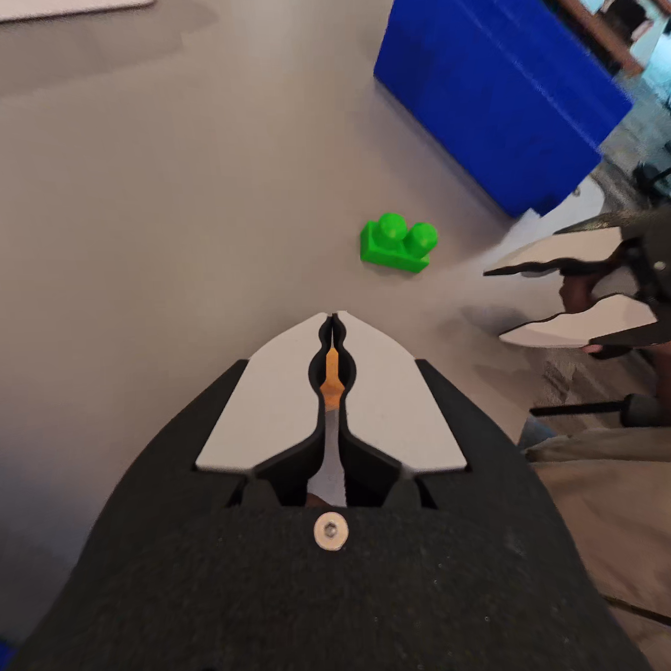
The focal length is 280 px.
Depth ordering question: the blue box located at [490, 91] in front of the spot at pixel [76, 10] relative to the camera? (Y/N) N
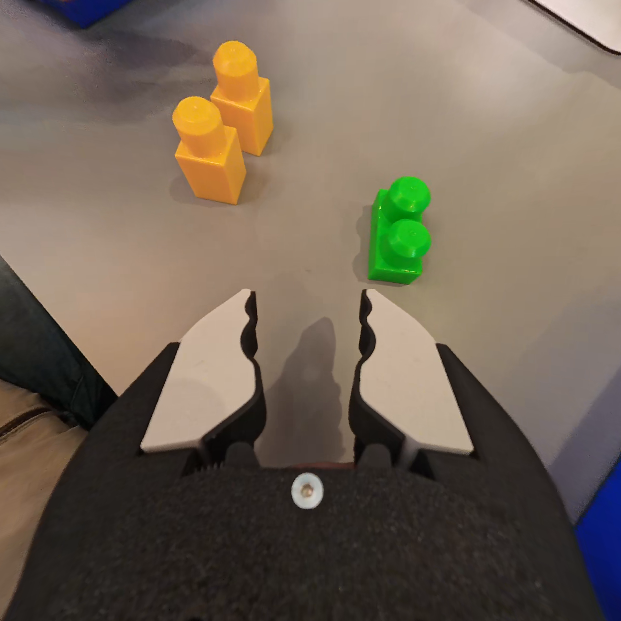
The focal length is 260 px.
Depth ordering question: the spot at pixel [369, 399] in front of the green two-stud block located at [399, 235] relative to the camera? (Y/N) Y
